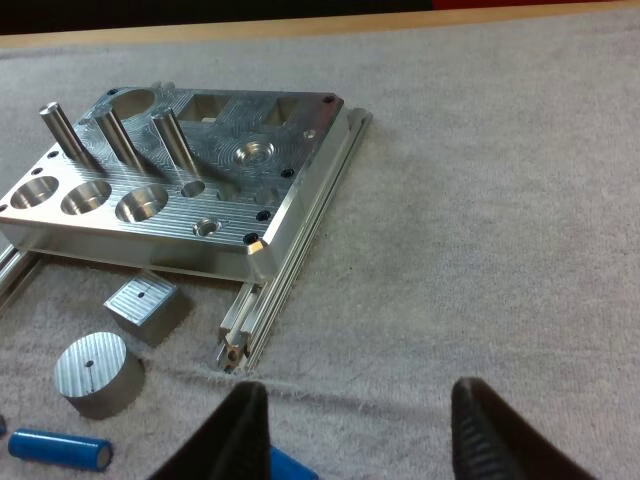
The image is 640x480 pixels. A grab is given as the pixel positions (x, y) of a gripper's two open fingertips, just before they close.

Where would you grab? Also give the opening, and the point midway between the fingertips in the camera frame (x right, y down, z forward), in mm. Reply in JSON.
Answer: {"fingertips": [[97, 152], [141, 133]], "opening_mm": 39, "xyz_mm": [-170, -88, 500]}

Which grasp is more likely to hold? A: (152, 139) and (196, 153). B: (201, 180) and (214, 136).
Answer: A

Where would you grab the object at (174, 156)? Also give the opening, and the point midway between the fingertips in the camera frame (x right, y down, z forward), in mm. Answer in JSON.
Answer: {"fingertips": [[152, 154], [199, 135]], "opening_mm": 39, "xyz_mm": [-119, -82, 480]}

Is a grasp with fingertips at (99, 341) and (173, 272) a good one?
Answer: No

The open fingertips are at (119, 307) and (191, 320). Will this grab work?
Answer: Yes

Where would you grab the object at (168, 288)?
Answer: [[107, 321], [166, 344]]

